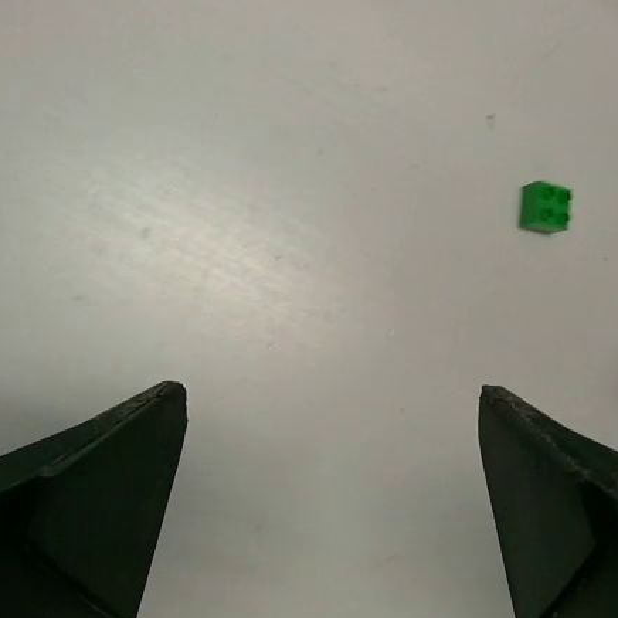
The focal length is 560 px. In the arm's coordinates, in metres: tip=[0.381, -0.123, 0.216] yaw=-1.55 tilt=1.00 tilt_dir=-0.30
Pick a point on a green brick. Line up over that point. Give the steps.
Green brick: pixel (545, 200)
Spot straight below the gripper: (194, 373)
Offset right in the picture ~ 0.244 m
Offset up in the picture ~ 0.125 m
Picture right, in the arm's axes = (cos(yaw), sin(yaw)) = (cos(-1.55), sin(-1.55)) = (0.021, -1.000)
Picture up, in the arm's axes = (-sin(yaw), cos(yaw)) = (1.000, 0.021)
Move = offset right * picture right + offset up * picture up = 0.244 * (0.021, -1.000) + 0.125 * (1.000, 0.021) = (0.130, -0.241) m
Goal = tip + move = (0.381, -0.123) + (0.130, -0.241) = (0.511, -0.364) m
Distance to move = sqrt(0.130**2 + (-0.241)**2) = 0.274 m
Lined up before the move (within 0.02 m)? 0.274 >= 0.02, so no
